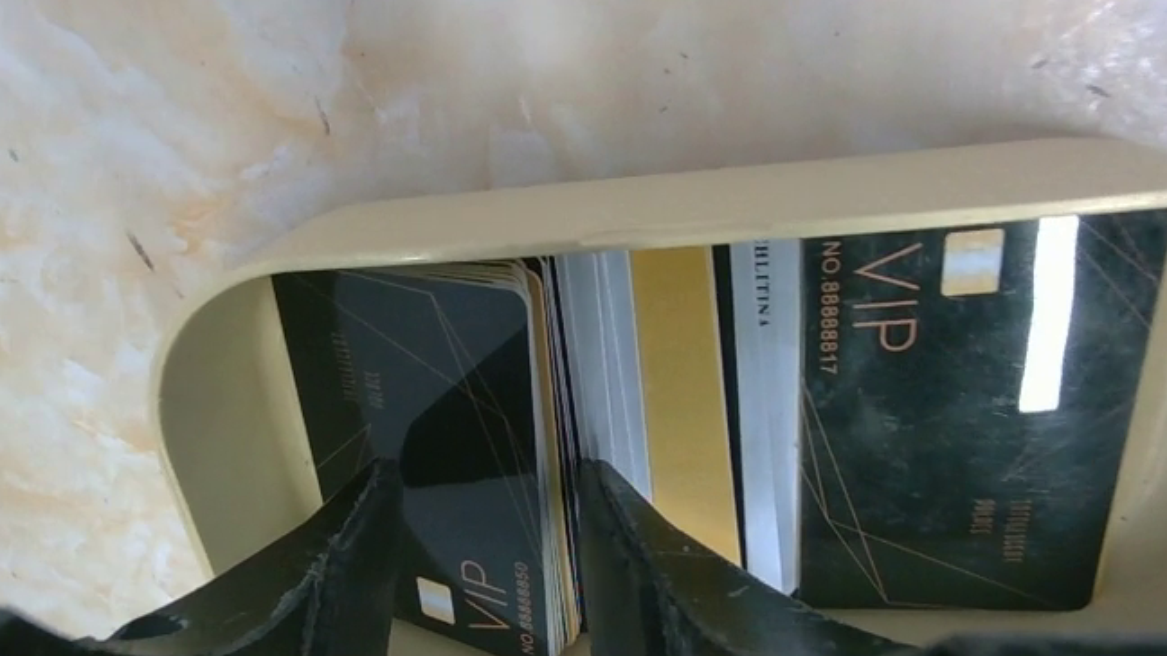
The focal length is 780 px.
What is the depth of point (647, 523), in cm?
10.9
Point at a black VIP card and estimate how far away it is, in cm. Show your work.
Location: (977, 325)
Endpoints: (804, 406), (1132, 410)
Apparent span = sqrt((1132 - 804)^2 + (410 - 406)^2) = 328 px
Actual span ≈ 5.3 cm
Depth = focal length * actual span / apparent span = 780 * 5.3 / 328 = 12.6 cm
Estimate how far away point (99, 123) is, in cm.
16.2
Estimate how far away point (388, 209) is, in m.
0.143
